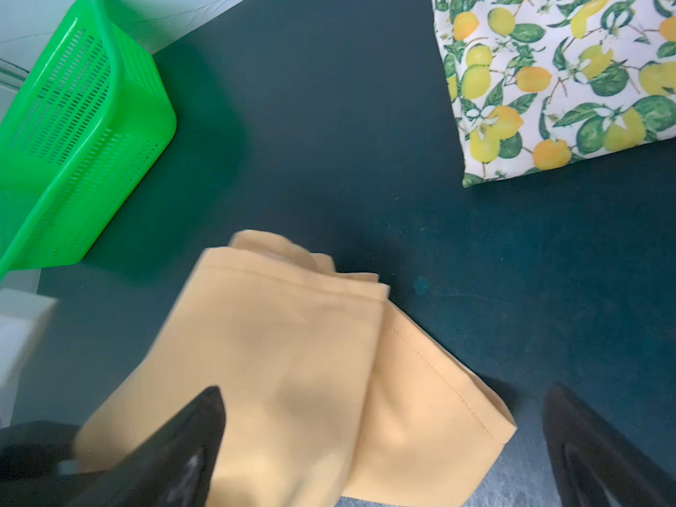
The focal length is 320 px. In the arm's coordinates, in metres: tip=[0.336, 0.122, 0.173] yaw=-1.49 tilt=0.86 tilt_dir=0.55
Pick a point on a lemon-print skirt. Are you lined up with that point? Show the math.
Lemon-print skirt: pixel (606, 56)
Spot straight below the gripper: (481, 354)
Offset right in the image ~ 0.099 m
Offset up in the image ~ 0.174 m
Image right, in the arm's axes = (cos(yaw), sin(yaw)) = (cos(-1.49), sin(-1.49)) = (0.081, -0.997)
Image up, in the arm's axes = (-sin(yaw), cos(yaw)) = (0.997, 0.081)
Move = offset right * image right + offset up * image up = 0.099 * (0.081, -0.997) + 0.174 * (0.997, 0.081) = (0.181, -0.085) m
Target = tip + move = (0.336, 0.122) + (0.181, -0.085) = (0.517, 0.037) m
Distance to move = sqrt(0.181**2 + (-0.085)**2) = 0.200 m
Lined up (within 0.02 m)? 0.200 >= 0.02, so no
